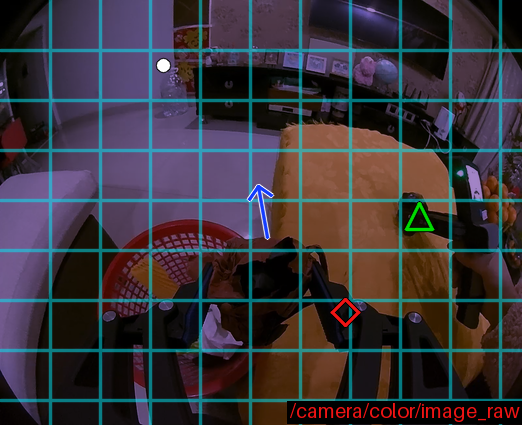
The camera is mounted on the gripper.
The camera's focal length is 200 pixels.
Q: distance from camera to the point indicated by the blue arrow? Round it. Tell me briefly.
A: 90 cm.
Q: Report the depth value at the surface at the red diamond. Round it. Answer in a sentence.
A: It's about 7 cm away.
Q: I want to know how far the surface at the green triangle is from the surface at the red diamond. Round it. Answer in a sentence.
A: It comes to 25 cm.
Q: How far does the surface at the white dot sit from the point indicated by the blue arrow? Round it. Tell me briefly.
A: Estimated: 158 cm.
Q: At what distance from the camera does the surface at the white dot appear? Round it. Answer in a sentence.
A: The surface at the white dot sits about 129 cm away.
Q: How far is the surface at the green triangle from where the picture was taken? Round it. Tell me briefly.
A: 22 cm.
